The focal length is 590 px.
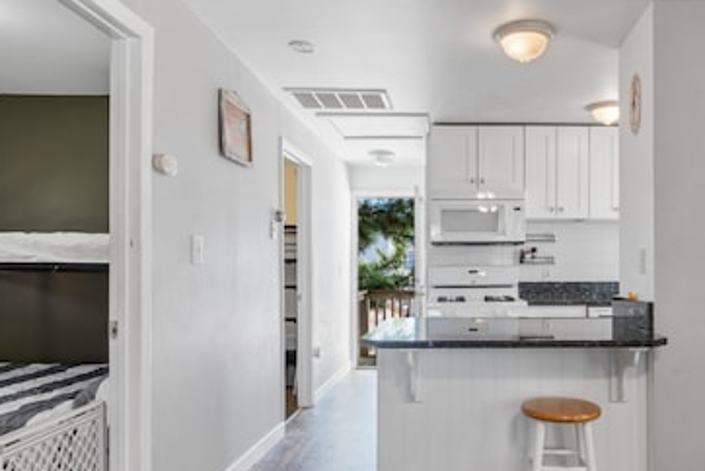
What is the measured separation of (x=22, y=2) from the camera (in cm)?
266

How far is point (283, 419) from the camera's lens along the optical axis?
417cm

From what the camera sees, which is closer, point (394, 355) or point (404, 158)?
point (394, 355)

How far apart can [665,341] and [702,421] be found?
1.34ft

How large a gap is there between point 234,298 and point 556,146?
2801 mm

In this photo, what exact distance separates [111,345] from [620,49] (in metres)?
2.69

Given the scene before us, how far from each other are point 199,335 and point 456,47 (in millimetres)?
1902

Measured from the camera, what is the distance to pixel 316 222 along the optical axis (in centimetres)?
510

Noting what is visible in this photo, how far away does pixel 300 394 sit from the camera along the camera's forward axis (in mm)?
4942

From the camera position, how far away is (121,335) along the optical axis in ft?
7.74

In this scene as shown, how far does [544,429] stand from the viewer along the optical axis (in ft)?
7.36

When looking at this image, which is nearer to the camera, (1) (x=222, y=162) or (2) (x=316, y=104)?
(1) (x=222, y=162)

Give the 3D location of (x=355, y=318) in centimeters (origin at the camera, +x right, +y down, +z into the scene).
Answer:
(7, 93, 671)

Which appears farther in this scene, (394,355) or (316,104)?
(316,104)

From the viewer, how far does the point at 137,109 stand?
243 cm

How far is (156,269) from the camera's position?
2.51 meters

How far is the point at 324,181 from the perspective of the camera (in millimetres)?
5429

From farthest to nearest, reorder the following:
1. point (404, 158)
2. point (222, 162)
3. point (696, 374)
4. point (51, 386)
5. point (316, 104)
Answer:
point (404, 158) > point (316, 104) > point (222, 162) > point (51, 386) > point (696, 374)

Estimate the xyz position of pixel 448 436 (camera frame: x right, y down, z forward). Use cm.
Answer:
(43, 90, 257)

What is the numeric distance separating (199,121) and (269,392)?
71.9 inches

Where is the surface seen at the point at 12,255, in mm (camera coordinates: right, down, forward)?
(-1598, 106, 3193)

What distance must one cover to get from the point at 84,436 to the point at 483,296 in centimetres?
319

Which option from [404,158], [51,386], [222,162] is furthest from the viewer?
[404,158]
